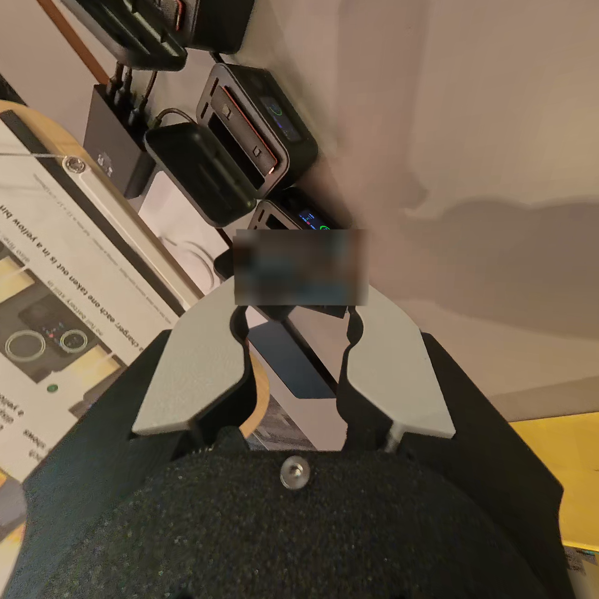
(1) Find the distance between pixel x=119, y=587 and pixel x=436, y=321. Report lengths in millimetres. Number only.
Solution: 251
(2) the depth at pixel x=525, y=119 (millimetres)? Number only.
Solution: 140
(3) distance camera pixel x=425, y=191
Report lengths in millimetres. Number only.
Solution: 181
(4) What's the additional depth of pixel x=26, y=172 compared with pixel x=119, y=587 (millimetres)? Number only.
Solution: 151
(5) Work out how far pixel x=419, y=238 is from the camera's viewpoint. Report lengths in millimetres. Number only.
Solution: 201
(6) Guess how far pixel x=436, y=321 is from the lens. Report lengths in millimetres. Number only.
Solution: 233
